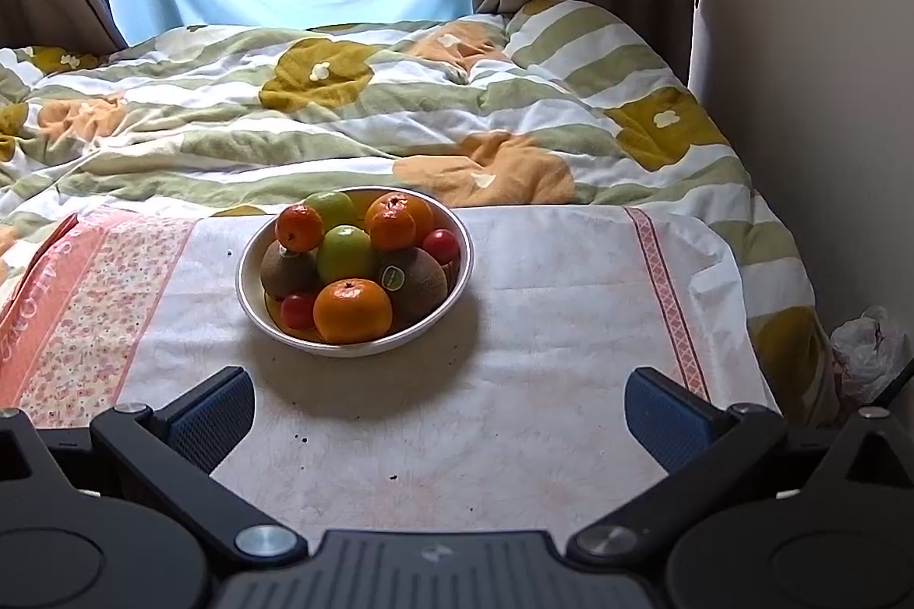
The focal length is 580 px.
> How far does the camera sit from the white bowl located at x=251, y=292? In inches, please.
18.7 inches
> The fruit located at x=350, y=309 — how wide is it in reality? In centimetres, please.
5.9 centimetres
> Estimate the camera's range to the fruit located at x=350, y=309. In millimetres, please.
421 millimetres
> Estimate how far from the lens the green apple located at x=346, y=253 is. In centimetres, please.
46.8 centimetres
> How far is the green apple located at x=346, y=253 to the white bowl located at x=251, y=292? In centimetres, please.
9.1 centimetres
